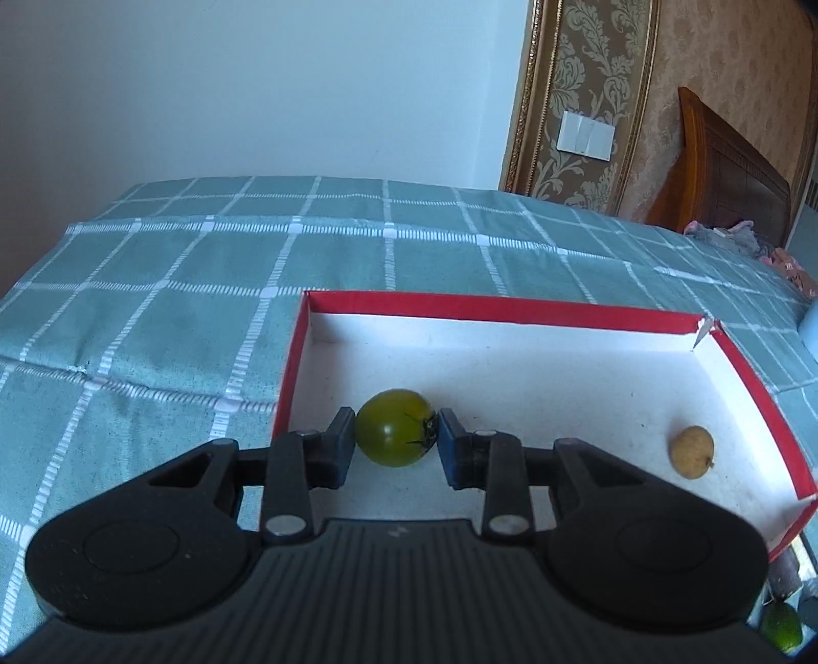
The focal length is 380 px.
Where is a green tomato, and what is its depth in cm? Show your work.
Location: (396, 425)
Endpoints: (395, 388), (395, 466)
Size in the image = 466 − 388 = 78 px
Actual size ≈ 3.1 cm
Distance from the camera = focal length × actual size / size in the image = 380 × 3.1 / 78 = 15.1 cm
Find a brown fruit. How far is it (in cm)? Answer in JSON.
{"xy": [691, 448], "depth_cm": 15.5}
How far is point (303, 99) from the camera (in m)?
0.581
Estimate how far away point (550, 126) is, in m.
0.659
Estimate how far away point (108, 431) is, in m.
0.151
